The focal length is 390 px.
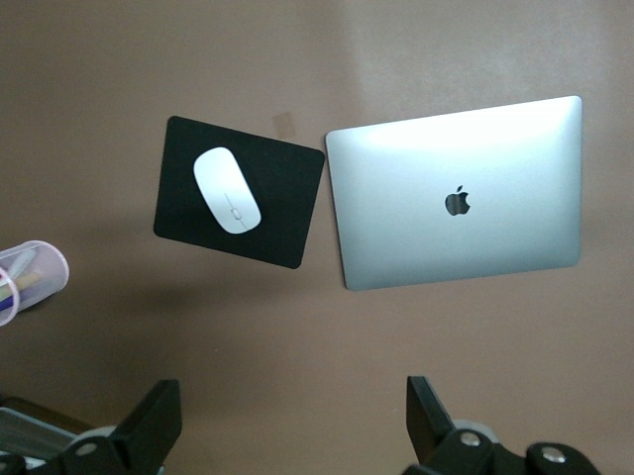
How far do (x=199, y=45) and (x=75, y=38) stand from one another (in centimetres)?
15.5

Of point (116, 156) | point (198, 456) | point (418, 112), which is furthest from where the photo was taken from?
point (198, 456)

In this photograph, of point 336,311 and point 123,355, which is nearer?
point 336,311

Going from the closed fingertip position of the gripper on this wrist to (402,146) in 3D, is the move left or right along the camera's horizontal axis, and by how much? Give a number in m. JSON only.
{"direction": "right", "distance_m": 0.111}

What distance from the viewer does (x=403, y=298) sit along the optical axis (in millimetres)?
525

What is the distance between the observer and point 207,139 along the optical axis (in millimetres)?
486

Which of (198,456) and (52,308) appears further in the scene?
(198,456)

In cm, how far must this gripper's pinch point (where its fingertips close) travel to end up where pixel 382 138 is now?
36.7

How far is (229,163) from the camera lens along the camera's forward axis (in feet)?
1.562

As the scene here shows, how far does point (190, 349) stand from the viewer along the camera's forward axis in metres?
0.565

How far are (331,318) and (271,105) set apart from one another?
0.293 meters

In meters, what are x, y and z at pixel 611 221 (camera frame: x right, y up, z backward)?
(0.369, 0.026, -0.481)

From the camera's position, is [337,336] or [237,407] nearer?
[337,336]

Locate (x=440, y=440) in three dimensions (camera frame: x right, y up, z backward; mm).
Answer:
(35, -58, -111)

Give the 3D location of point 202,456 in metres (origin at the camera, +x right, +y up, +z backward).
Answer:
(-0.189, -0.347, -0.614)

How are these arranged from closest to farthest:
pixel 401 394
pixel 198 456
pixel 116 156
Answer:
1. pixel 116 156
2. pixel 401 394
3. pixel 198 456

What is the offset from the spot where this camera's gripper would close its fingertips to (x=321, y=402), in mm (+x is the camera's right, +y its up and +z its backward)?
(12, -179, -410)

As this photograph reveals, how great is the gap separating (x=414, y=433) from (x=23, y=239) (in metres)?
0.610

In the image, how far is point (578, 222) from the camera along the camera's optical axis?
47.9 centimetres

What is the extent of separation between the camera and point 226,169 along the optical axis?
476 millimetres

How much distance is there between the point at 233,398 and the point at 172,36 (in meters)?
0.504

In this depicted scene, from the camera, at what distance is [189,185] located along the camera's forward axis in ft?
1.648

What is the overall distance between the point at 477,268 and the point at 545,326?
0.430 feet

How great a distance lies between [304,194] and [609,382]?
50.2cm

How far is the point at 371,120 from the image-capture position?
1.540 ft

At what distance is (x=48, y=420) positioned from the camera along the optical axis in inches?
22.89

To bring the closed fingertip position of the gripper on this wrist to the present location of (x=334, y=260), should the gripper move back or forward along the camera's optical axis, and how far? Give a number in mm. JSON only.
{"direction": "forward", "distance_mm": 353}
